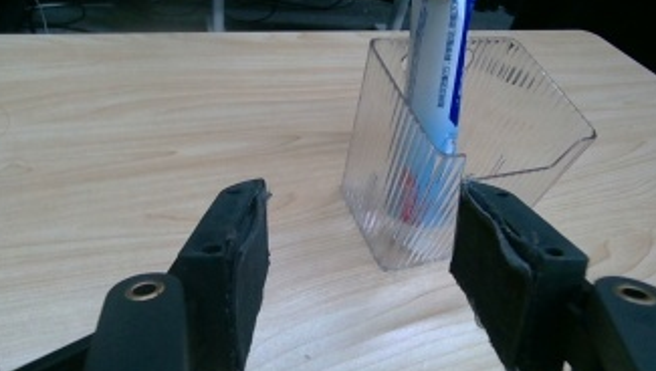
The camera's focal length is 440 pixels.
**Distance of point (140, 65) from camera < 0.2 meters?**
No

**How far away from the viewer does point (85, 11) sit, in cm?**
Roughly 163.6 centimeters

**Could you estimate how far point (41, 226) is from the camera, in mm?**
Roughly 258 millimeters

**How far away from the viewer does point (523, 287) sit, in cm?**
Roughly 7.3 centimeters

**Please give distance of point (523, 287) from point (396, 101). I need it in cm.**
Roughly 16.8 centimeters

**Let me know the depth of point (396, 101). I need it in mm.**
Roughly 230 millimeters

